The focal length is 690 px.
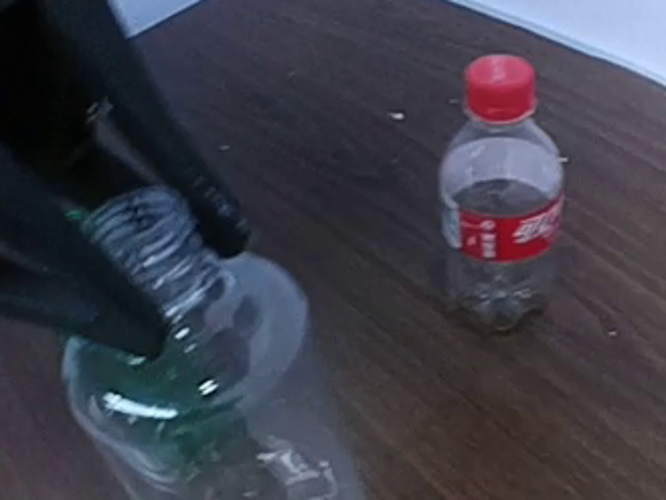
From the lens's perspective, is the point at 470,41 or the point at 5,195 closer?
the point at 5,195

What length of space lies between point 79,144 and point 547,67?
1.539 ft

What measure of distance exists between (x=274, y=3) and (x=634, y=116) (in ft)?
1.363

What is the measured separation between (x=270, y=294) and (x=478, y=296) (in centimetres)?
21.6

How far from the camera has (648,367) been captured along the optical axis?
1.147 ft

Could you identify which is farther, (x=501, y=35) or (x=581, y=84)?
(x=501, y=35)

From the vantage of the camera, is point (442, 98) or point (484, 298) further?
point (442, 98)

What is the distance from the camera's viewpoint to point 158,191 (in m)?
0.165

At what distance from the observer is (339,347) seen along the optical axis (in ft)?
1.310

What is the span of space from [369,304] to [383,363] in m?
0.045

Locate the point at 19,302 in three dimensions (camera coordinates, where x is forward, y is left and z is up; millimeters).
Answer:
(151, 74, -12)

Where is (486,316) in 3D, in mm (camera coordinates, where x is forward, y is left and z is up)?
(380, -87, -38)

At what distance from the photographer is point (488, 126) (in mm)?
299

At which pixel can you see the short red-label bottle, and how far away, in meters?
[501, 215], 0.314 meters

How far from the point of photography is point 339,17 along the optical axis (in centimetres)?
67.6

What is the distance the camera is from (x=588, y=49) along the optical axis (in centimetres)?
57.6

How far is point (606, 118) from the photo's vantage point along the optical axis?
1.636 feet

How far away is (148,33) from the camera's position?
734 mm
